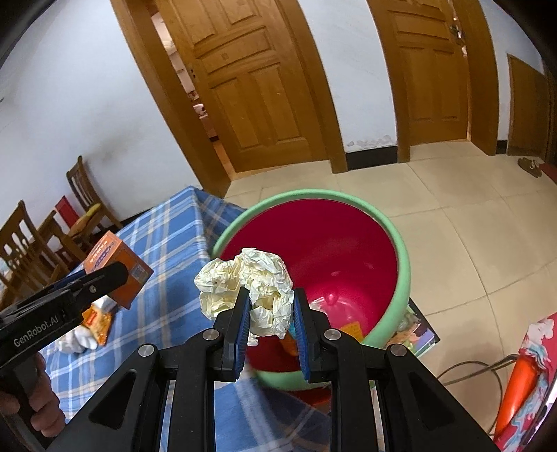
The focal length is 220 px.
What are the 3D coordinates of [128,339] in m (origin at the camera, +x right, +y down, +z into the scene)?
(-0.173, 0.129, 0.180)

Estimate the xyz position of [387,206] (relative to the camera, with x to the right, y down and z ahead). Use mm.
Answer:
(544, -104, 986)

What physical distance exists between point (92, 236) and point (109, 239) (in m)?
2.412

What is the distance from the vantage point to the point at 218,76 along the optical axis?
1.205 metres

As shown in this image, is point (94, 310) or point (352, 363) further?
point (94, 310)

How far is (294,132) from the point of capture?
4.626 ft

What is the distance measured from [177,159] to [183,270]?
1.333 metres

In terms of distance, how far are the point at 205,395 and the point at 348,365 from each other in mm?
46

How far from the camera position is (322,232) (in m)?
0.323

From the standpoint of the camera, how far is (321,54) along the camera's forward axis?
2.749 feet

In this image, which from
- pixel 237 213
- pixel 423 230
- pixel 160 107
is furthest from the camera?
pixel 160 107

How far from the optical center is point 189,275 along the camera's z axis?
230 mm

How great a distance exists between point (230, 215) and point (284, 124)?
1121 millimetres

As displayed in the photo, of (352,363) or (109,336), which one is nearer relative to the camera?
(352,363)

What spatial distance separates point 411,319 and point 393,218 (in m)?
0.674

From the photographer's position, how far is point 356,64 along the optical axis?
0.852 metres

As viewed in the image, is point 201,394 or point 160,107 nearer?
point 201,394

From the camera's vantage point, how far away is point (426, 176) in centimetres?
104.5

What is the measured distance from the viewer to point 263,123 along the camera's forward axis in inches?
55.78

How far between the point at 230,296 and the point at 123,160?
5.748 ft

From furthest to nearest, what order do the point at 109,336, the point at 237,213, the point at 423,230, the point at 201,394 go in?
the point at 423,230, the point at 237,213, the point at 109,336, the point at 201,394

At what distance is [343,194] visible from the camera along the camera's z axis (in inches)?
10.56

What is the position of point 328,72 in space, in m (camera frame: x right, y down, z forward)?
(0.263, -0.812, 0.905)
